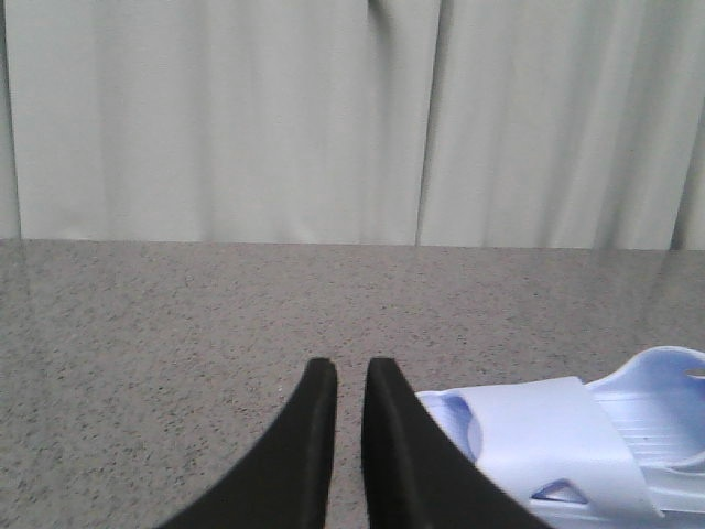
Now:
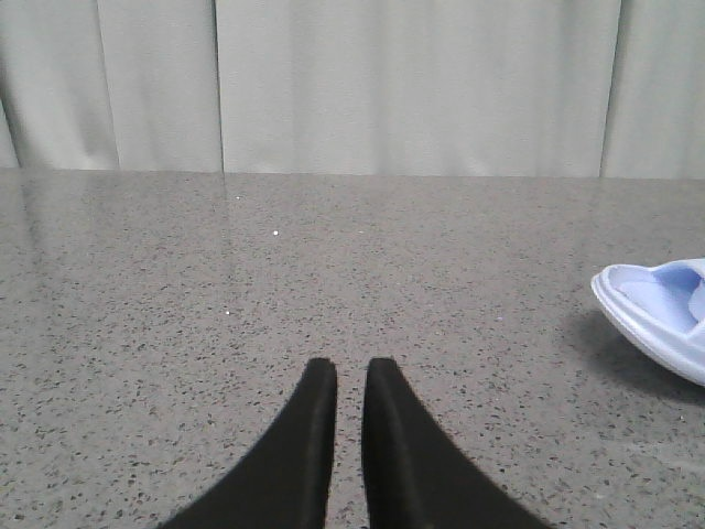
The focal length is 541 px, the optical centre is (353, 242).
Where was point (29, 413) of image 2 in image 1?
out of view
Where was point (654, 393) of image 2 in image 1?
out of view
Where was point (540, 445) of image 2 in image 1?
out of view
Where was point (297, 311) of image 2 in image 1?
[86, 461]
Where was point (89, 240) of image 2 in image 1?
out of view
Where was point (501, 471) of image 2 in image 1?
out of view
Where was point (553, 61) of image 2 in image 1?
[373, 139]
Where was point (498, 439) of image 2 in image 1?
out of view
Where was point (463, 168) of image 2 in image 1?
[291, 234]
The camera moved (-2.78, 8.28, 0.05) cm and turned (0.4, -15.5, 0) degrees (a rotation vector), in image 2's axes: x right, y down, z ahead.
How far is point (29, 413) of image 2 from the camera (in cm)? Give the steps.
In image 1: out of view, so can't triangulate
Depth by eye ≈ 24.7 cm
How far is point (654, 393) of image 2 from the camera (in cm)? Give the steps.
In image 1: out of view, so can't triangulate
Depth by eye ≈ 26.6 cm
